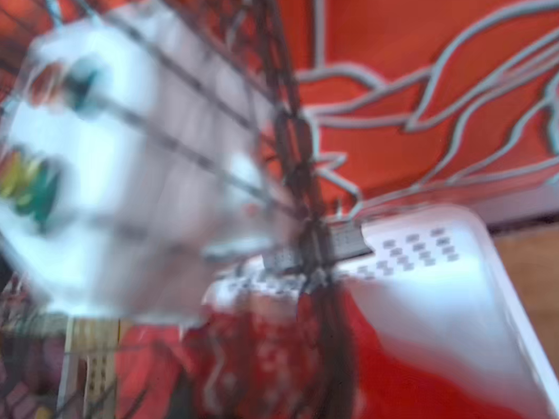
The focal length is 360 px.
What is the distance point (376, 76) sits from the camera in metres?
0.21

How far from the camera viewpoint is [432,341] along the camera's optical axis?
30.0 centimetres

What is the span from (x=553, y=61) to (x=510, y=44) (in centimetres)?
3.0

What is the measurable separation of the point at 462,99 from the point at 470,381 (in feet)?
0.58

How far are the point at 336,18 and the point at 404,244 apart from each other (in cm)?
15.9

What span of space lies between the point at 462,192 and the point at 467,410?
0.15 metres

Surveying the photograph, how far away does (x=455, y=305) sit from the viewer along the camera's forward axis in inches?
11.82

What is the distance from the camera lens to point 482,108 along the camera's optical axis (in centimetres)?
23.9

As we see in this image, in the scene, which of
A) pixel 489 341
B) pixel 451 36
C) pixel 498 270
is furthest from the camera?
pixel 489 341

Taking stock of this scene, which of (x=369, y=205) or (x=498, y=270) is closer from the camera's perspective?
(x=498, y=270)

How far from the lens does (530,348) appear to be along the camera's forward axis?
21.1cm

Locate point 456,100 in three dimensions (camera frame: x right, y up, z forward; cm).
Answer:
(10.0, 6.1, 23.1)

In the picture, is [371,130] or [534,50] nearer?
[534,50]

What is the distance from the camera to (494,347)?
283 millimetres

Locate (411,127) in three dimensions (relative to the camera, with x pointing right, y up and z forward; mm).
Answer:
(81, 51, 249)

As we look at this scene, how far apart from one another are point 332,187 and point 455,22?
148 mm

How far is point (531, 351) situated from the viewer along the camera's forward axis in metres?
0.21

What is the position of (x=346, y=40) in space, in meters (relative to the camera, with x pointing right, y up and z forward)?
(0.031, 0.079, 0.181)

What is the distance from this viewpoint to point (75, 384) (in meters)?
0.38

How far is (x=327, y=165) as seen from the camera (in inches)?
11.05

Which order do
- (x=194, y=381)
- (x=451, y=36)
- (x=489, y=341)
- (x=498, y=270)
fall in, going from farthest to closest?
(x=489, y=341) > (x=498, y=270) > (x=451, y=36) > (x=194, y=381)

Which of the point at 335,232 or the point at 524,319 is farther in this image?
the point at 335,232

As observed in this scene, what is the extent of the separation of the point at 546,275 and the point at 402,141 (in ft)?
0.41
